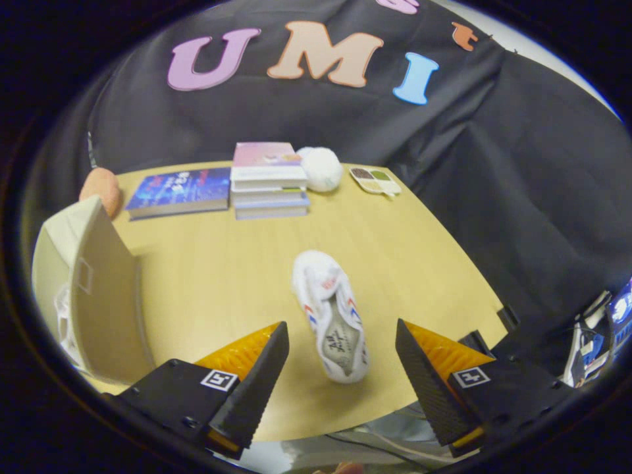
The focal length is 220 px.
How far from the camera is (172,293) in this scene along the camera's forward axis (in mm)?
290

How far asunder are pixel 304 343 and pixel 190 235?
324mm

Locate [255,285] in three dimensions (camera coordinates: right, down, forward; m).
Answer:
(-0.101, 0.090, 0.340)

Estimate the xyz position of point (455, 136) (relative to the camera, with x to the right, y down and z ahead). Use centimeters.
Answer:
(62.2, -55.1, 74.3)

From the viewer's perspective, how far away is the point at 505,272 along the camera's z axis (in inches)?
26.68

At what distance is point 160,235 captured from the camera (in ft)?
1.237

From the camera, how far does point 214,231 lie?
41.7 cm

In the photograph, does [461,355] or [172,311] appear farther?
[172,311]

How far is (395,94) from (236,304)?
91.0 cm

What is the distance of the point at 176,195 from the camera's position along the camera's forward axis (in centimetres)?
42.5

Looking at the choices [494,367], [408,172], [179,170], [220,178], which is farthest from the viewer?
[408,172]

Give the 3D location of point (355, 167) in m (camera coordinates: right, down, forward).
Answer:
(0.145, -0.313, 0.795)

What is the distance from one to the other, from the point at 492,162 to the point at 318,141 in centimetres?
75.9

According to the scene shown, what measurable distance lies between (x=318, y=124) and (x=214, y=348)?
79.9 cm

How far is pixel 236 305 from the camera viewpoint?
0.302m

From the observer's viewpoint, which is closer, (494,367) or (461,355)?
(494,367)

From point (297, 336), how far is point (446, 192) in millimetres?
984

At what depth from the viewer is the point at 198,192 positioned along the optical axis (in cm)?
44.4

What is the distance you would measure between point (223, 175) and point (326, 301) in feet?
1.491

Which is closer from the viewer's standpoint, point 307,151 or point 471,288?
point 471,288

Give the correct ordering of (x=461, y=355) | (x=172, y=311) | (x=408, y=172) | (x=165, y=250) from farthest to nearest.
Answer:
(x=408, y=172) → (x=165, y=250) → (x=172, y=311) → (x=461, y=355)

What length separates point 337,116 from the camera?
0.675 m

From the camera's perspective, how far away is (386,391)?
0.220 meters
